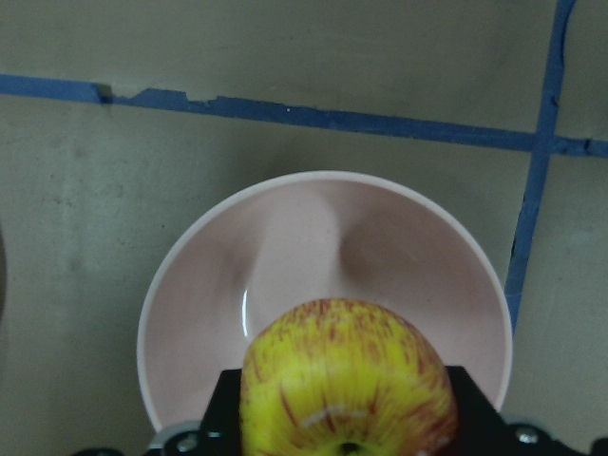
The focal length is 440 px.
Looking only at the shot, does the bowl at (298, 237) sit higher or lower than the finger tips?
higher
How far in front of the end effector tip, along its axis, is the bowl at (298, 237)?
82 millimeters
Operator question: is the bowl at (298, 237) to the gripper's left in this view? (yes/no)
yes
